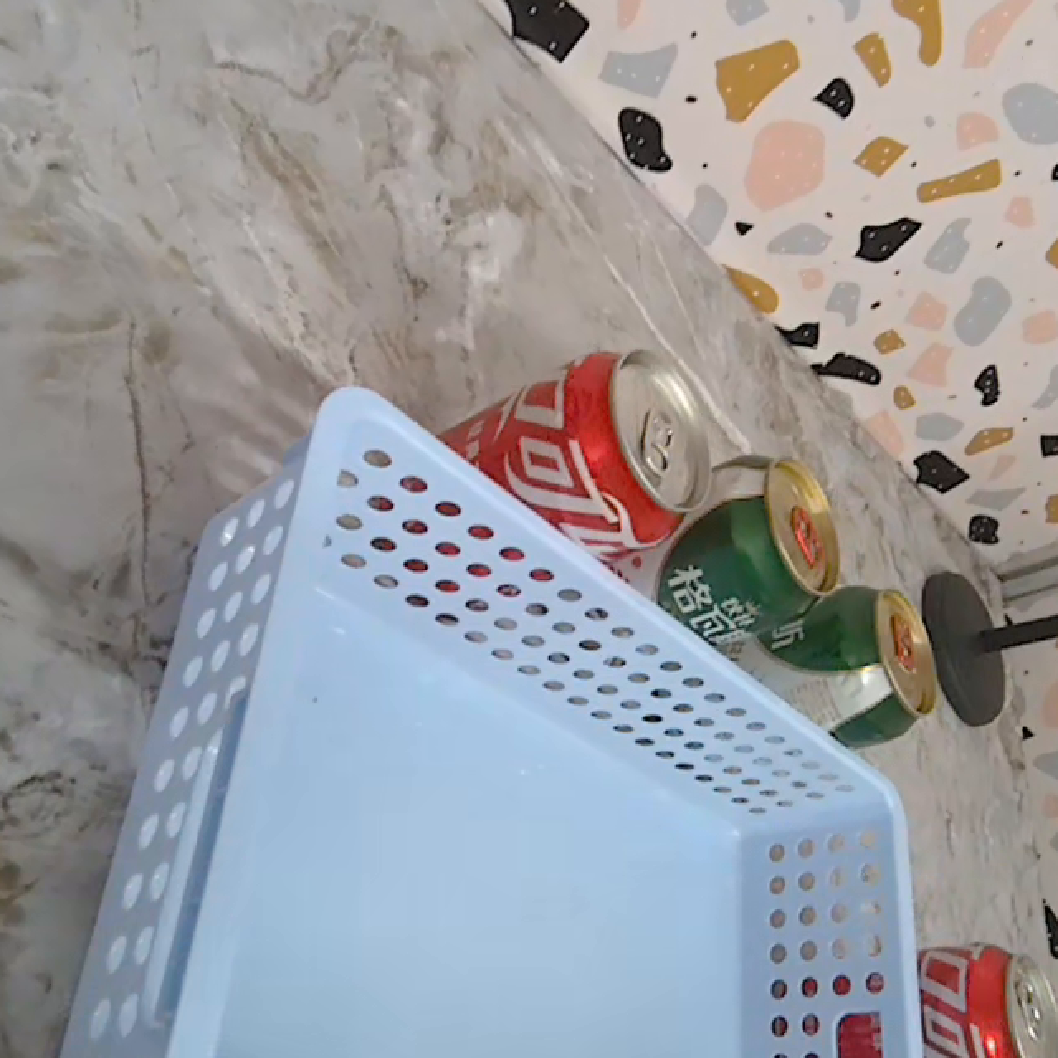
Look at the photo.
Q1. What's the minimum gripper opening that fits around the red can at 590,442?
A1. 6.4 centimetres

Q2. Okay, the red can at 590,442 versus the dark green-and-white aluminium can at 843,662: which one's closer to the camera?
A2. the red can

